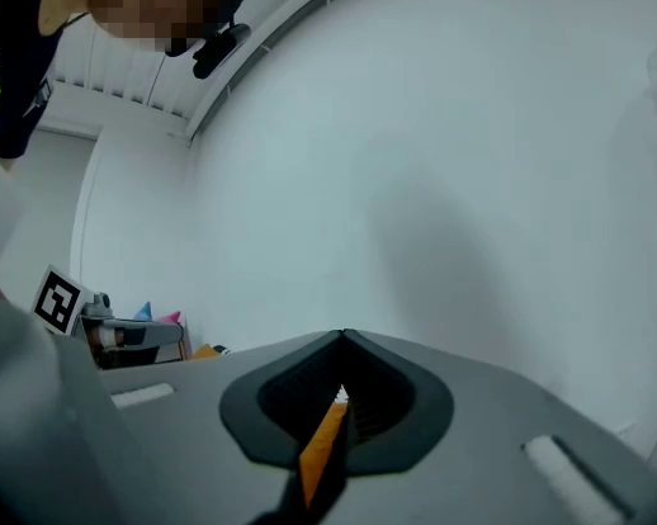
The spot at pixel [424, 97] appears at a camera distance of 36 centimeters.
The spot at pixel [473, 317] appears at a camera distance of 34 centimeters.
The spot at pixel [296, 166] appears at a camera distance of 67 centimeters.
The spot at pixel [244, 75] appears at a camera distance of 110 centimeters.
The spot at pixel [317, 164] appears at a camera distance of 60 centimeters.
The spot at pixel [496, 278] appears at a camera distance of 31 centimeters.
